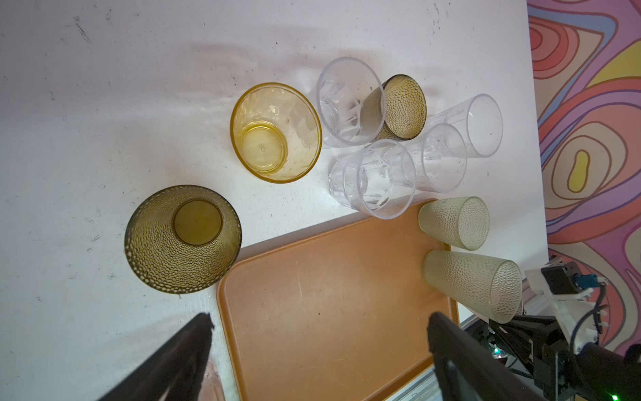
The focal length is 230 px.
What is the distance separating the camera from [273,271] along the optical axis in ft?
0.97

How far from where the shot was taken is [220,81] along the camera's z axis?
263 mm

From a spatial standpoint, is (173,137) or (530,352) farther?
(530,352)

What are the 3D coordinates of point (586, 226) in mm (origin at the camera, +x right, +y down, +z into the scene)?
(642, 59, 559)

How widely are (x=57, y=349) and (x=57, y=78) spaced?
0.23 meters

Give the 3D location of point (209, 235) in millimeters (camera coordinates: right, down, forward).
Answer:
(-127, 37, 263)

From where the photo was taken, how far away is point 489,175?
478 millimetres

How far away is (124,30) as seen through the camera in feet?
0.74

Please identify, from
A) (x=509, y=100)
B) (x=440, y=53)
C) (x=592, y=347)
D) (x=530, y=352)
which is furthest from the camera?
(x=509, y=100)

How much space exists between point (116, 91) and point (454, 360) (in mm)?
325

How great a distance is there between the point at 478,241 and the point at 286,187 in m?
0.29

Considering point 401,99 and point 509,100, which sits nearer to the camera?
point 401,99

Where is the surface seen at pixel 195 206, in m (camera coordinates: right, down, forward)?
(-0.140, 0.006, 0.256)

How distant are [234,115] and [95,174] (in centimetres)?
15.7

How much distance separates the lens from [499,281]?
304mm

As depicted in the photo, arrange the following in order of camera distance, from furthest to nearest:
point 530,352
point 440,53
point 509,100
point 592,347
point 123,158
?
point 509,100 → point 440,53 → point 530,352 → point 592,347 → point 123,158

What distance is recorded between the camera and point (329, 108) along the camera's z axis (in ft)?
1.00

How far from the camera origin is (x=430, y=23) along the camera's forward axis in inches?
15.57

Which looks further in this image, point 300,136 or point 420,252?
point 420,252

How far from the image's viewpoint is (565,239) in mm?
599

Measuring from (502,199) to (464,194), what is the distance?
123 millimetres

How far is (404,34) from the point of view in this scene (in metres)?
0.37

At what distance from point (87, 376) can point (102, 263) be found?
4.07 inches
